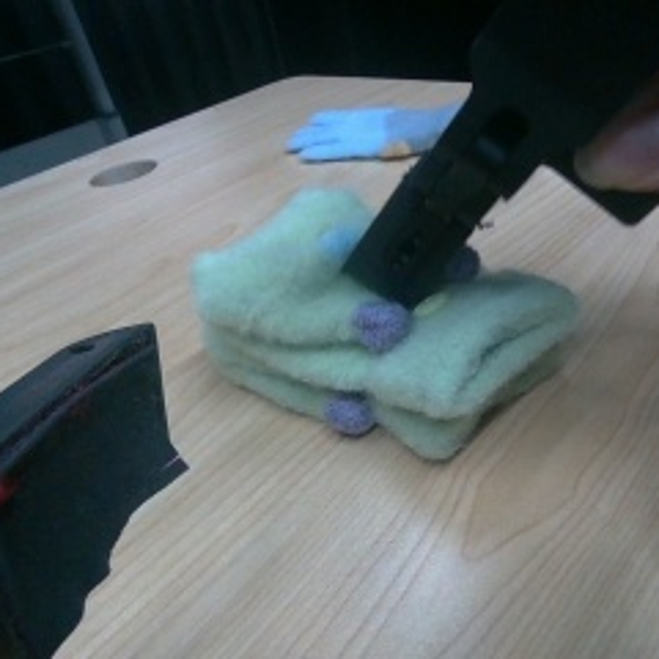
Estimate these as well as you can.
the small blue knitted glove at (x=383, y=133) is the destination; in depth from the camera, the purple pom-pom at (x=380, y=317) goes farther
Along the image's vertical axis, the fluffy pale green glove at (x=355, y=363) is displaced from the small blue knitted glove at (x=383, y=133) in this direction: down.
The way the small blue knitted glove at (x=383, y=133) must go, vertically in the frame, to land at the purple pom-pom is down.
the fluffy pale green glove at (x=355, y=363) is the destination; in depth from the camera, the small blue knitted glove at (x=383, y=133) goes closer
